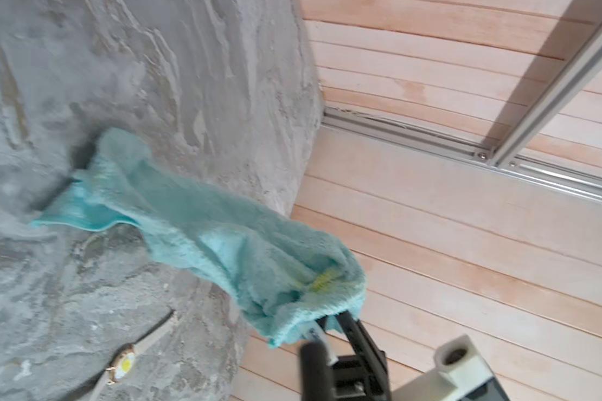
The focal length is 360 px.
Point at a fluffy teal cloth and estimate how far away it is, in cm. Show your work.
Location: (288, 272)
Opposite edges: (74, 173), (342, 311)
Span in the image = √((342 - 74)² + (311 - 173)²) = 301 px
True span ≈ 20.1 cm
Distance from the camera = focal length · true span / span in the image = 360 · 20.1 / 301 = 24.0 cm
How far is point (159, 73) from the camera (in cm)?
28.9
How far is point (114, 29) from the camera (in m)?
0.24
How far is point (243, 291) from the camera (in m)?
0.27
